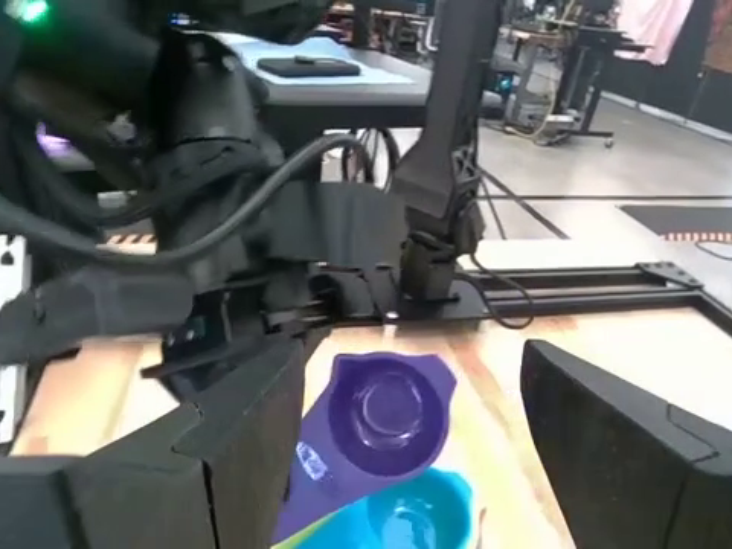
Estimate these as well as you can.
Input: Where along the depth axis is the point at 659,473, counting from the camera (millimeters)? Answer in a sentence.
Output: From where the picture was taken, the point at 659,473 is about 62 mm away.
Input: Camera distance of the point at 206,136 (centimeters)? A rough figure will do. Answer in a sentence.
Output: In camera coordinates, the point at 206,136 has a depth of 20 cm.
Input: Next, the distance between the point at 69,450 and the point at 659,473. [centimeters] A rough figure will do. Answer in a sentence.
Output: In the real scene, the point at 69,450 and the point at 659,473 are separated by 40 cm, point to point.
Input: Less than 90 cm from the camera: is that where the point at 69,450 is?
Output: Yep
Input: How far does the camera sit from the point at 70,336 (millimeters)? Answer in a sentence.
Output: In this image, the depth of the point at 70,336 is roughly 138 mm.
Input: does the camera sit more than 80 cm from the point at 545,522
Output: Nope
